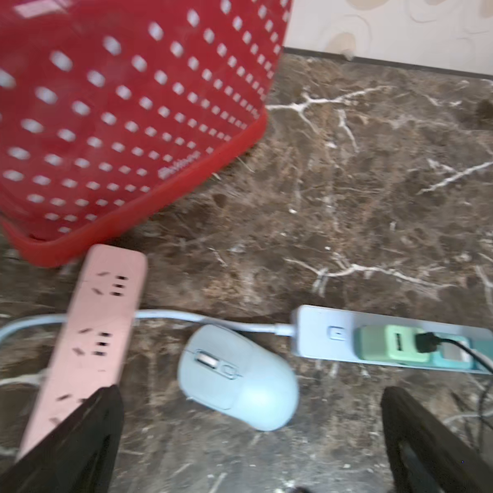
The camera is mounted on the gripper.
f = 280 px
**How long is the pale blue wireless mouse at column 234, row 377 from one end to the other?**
Roughly 4.1 inches.

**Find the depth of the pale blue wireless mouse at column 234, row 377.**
Roughly 8.6 inches.

